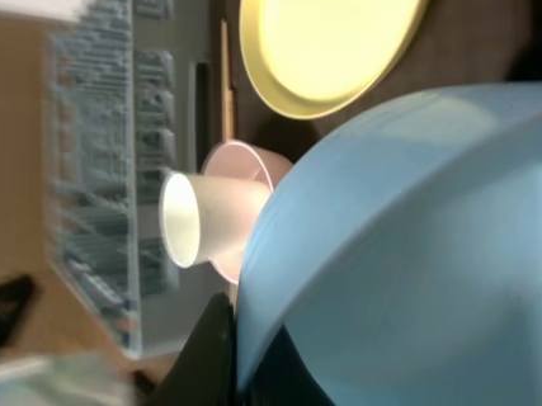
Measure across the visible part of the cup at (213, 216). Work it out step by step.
Physical size ≈ 6.6 cm
Endpoints: (209, 258), (217, 177)
Apparent size = sqrt((217 - 209)^2 + (258 - 177)^2) = 81 px
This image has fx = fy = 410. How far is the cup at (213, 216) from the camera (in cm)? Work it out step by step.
Distance = focal length * physical size / apparent size = 410 * 6.6 / 81 = 33.4 cm
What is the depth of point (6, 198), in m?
0.928
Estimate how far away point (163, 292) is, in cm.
42.7
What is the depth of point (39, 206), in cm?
96.0
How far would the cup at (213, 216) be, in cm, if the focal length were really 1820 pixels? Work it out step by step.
Distance = focal length * physical size / apparent size = 1820 * 6.6 / 81 = 148.3 cm
